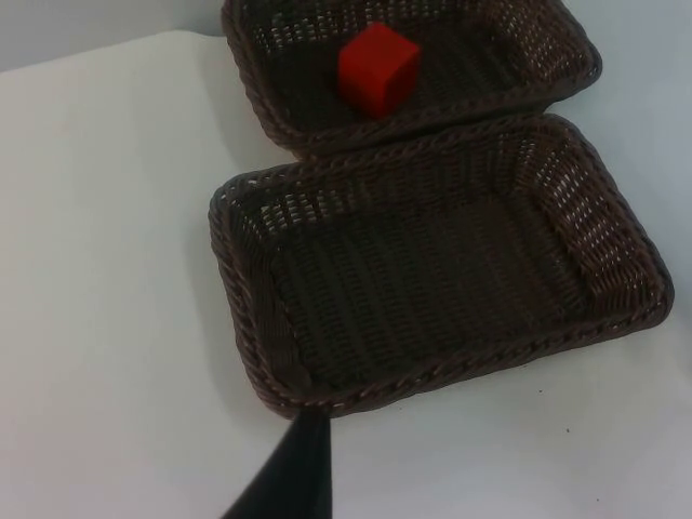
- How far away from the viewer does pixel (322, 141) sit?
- 49.5 centimeters
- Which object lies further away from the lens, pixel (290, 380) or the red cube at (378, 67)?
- the red cube at (378, 67)
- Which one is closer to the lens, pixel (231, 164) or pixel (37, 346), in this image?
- pixel (37, 346)
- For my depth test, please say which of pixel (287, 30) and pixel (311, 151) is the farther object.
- pixel (287, 30)
